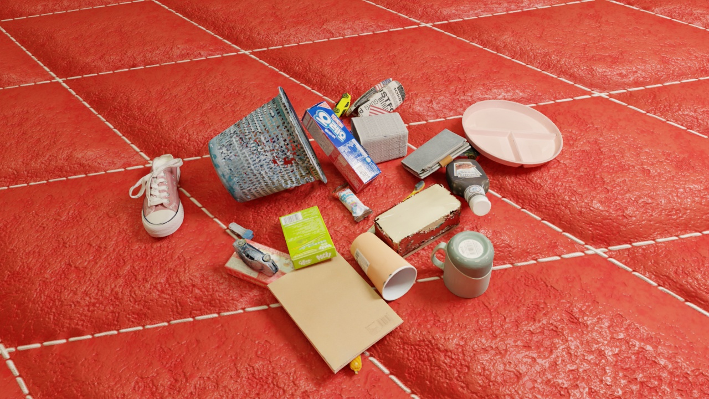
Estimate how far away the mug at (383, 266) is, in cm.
94.9
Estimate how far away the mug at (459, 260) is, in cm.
91.6
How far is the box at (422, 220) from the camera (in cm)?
100.5
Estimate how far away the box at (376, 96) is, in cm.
129.6
